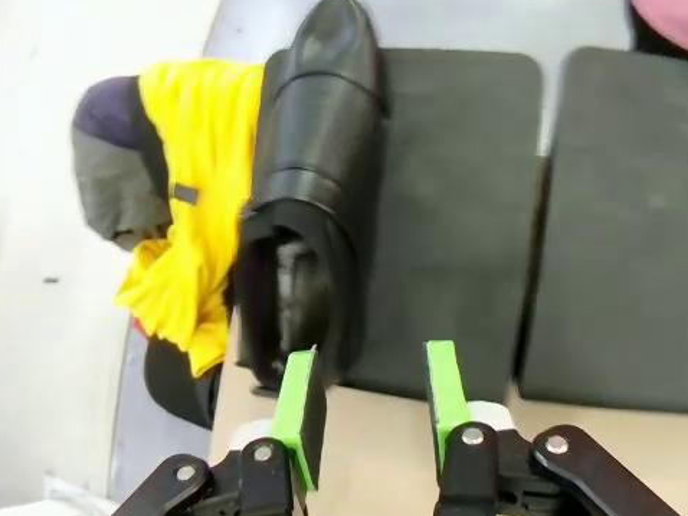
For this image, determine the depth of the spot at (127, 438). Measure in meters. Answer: About 1.54 metres
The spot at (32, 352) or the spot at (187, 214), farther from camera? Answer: The spot at (32, 352)
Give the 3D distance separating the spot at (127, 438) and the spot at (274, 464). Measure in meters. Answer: About 1.70 metres
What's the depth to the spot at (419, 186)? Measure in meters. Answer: About 0.36 metres
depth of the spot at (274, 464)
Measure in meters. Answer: About 0.10 metres
